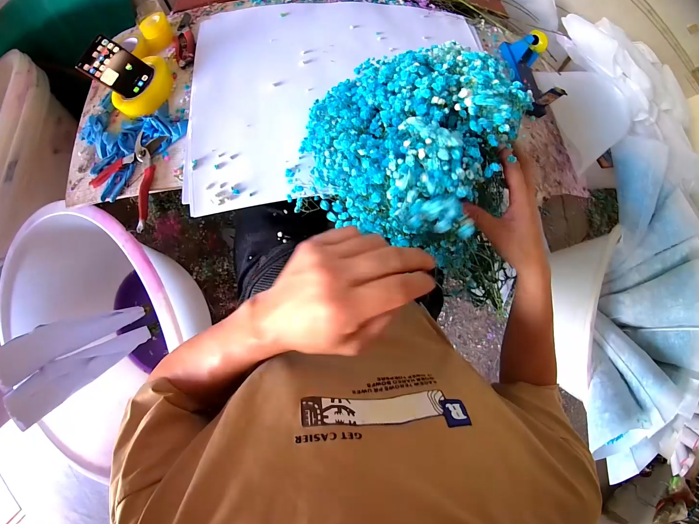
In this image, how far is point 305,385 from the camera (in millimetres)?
240

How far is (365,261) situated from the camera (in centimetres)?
20.4

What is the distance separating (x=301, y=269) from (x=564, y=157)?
71.6 cm

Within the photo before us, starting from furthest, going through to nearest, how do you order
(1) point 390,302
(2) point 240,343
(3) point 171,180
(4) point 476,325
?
(4) point 476,325 → (3) point 171,180 → (2) point 240,343 → (1) point 390,302

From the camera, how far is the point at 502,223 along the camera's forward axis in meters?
0.30

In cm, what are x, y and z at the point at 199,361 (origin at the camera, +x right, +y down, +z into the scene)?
(-15.4, 10.1, 26.6)

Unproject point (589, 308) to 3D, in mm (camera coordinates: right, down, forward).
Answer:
(671, 123, 627)

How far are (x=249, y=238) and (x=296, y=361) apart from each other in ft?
1.07

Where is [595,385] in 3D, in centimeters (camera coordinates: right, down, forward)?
(72.2, 35.5, 59.1)

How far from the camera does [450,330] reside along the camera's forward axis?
117.0cm

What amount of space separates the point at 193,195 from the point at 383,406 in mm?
409

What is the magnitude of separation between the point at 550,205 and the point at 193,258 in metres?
1.68

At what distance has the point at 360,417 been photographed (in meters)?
0.21

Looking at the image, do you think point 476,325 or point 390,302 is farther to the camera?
point 476,325

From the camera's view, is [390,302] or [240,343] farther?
[240,343]

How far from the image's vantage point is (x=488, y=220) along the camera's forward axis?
30.8 cm

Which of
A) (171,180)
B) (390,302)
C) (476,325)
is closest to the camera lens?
(390,302)

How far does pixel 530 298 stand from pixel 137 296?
1.25 m

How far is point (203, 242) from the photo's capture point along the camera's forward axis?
91.9cm

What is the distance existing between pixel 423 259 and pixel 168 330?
46.2 cm

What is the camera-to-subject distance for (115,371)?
2.127ft

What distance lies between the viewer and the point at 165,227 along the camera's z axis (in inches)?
34.25
